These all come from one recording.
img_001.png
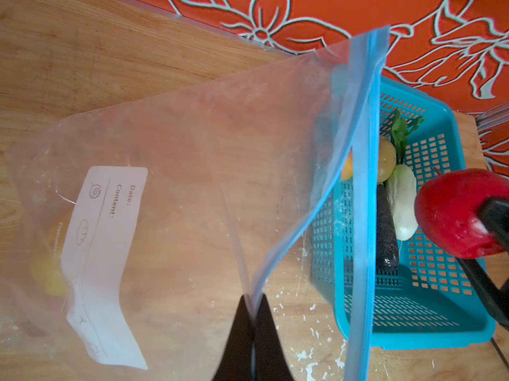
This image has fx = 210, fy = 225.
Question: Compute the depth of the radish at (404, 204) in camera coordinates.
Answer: Around 38.6 cm

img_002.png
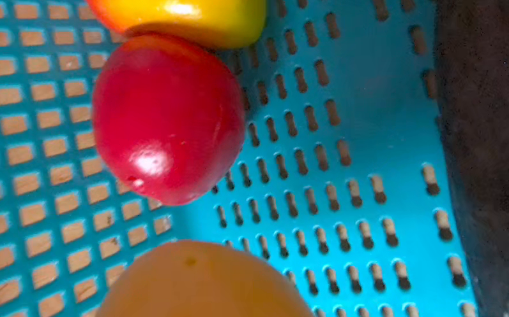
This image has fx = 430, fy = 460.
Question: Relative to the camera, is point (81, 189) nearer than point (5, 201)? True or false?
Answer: False

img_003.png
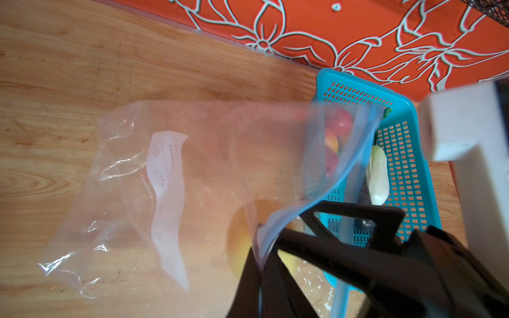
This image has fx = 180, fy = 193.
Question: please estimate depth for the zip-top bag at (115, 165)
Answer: Around 29.2 cm

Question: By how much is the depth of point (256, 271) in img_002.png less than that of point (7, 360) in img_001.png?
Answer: 14.2 cm

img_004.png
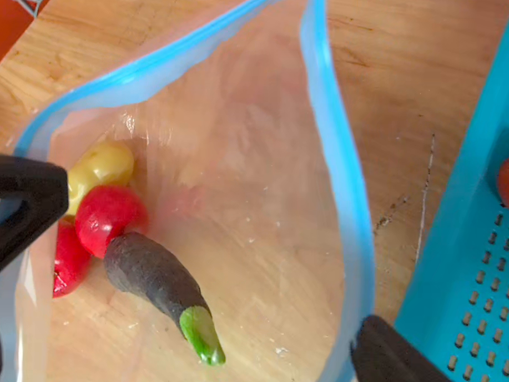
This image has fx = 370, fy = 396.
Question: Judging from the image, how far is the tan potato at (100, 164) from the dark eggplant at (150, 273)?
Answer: Around 15.3 cm

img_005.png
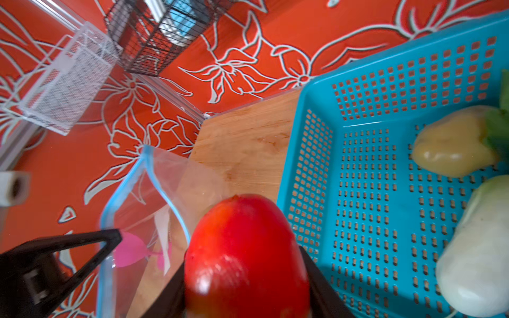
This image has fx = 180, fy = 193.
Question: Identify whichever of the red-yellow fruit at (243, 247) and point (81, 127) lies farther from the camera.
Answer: Point (81, 127)

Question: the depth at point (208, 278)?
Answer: Around 6.2 cm

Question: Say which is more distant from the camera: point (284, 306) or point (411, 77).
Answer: Point (411, 77)

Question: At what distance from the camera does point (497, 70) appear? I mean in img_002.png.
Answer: Around 12.0 cm

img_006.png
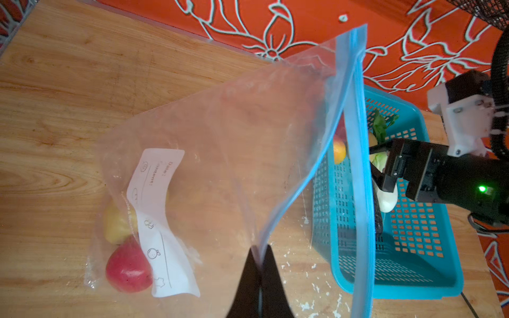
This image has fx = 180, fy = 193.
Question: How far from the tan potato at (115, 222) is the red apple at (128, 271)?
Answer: Around 8.8 cm

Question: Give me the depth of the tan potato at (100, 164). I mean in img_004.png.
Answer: Around 33.2 cm

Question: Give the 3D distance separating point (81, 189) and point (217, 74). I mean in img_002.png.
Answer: Around 7.2 cm

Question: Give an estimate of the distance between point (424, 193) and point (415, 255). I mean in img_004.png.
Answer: Around 5.0 cm

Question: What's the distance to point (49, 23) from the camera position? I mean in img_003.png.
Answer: Around 31.8 cm

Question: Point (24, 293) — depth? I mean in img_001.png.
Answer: Around 23.8 cm

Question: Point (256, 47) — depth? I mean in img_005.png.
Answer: Around 45.5 cm

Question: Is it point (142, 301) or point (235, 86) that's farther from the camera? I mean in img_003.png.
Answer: Point (235, 86)

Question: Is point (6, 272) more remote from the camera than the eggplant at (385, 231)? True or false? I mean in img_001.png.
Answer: False

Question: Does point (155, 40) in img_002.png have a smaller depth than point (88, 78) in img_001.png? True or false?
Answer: True

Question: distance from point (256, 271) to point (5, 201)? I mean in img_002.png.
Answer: Around 11.1 cm

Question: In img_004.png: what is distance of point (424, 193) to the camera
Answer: Around 35.1 cm

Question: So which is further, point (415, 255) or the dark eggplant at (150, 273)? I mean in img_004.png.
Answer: Point (415, 255)

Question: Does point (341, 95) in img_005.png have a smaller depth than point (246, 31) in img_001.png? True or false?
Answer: True

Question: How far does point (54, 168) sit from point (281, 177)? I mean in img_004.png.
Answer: Around 27.1 cm

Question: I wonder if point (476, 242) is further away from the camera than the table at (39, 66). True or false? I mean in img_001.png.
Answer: False

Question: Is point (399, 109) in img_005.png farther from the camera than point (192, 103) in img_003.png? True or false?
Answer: False

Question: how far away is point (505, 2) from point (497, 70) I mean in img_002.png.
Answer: Around 1.8 cm

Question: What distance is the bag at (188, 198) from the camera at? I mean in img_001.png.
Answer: Around 31.6 cm

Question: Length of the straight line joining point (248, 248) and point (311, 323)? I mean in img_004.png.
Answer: Around 7.2 cm

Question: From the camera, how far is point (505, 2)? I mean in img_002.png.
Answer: Around 12.1 cm

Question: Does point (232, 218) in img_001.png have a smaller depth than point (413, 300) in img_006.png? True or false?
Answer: True

